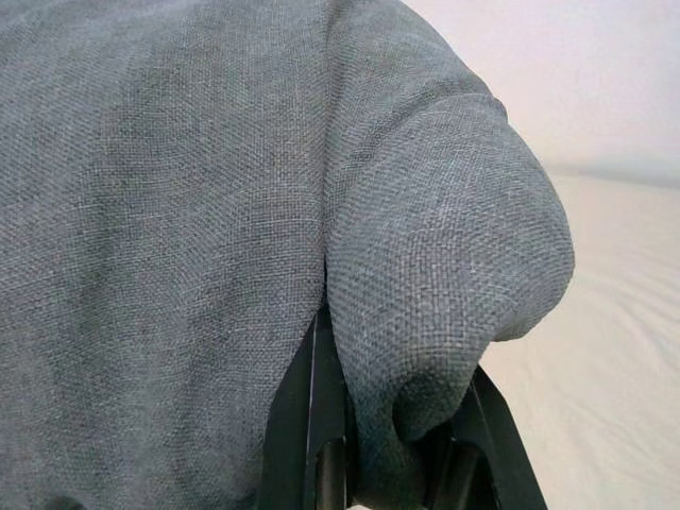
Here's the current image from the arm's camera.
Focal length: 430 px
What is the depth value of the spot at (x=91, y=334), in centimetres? Approximately 9.4 centimetres
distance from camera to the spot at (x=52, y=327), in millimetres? Approximately 91 millimetres
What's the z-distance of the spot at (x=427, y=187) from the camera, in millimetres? Approximately 79 millimetres
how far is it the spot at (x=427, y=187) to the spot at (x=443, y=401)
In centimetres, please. Approximately 3.7 centimetres
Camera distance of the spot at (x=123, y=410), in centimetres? Approximately 9.2 centimetres
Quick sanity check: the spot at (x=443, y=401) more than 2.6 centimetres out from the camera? Yes
